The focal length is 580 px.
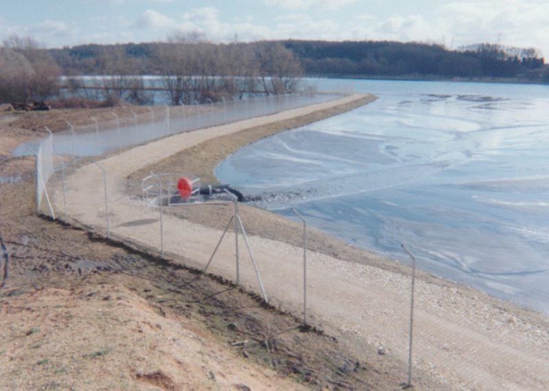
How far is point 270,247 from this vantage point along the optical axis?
1823 cm

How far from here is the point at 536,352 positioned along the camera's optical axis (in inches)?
473

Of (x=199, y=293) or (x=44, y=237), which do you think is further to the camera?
(x=44, y=237)

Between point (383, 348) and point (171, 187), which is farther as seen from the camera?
point (171, 187)

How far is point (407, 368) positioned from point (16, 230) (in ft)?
46.7

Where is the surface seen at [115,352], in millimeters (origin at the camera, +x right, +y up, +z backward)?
(-2523, -2490, -9289)

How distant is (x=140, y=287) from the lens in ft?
47.0

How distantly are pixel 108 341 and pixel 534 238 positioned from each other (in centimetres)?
1708

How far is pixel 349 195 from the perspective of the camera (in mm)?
28625

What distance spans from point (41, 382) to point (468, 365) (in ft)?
24.6

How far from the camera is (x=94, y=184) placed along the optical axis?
1039 inches

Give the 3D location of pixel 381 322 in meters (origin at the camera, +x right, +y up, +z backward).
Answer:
(2.33, -2.76, -12.66)

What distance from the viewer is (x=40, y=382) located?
26.7 ft

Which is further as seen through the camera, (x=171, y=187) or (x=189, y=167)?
(x=189, y=167)

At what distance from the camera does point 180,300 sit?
13.6m

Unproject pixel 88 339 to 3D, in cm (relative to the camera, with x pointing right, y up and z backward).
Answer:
(-317, -247, -999)

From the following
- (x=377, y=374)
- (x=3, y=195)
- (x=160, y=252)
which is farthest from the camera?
(x=3, y=195)

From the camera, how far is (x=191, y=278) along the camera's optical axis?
15.0m

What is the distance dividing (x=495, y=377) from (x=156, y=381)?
20.3 ft

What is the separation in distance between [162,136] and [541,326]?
1362 inches

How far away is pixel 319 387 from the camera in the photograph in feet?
33.0

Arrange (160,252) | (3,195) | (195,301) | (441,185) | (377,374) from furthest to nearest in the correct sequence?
(441,185) → (3,195) → (160,252) → (195,301) → (377,374)

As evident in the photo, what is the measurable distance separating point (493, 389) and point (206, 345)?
5.21 metres
